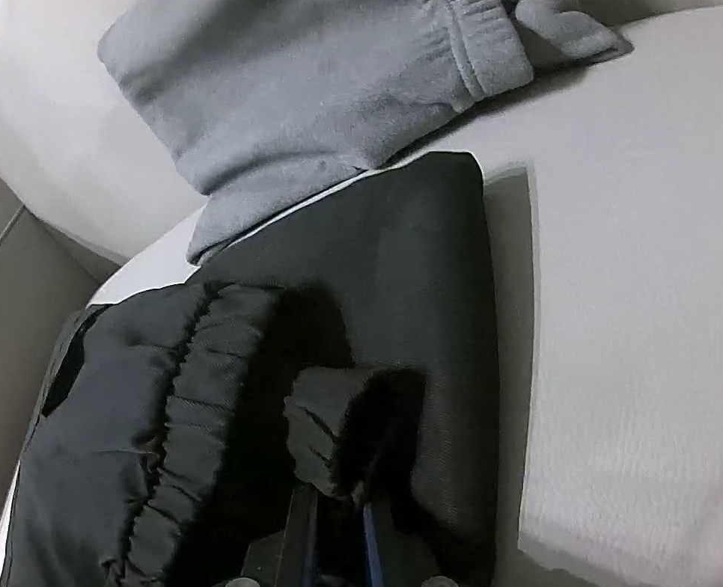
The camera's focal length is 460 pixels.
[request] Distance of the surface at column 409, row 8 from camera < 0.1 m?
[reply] no
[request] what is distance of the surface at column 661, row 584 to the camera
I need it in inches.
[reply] The surface at column 661, row 584 sits about 2.6 in away.
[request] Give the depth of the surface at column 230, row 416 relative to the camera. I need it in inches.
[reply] 4.7 in.
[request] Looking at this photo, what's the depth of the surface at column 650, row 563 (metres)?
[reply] It's 0.070 m away.
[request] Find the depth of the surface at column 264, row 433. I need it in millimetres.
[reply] I'd estimate 123 mm.
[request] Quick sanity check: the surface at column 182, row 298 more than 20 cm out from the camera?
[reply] no
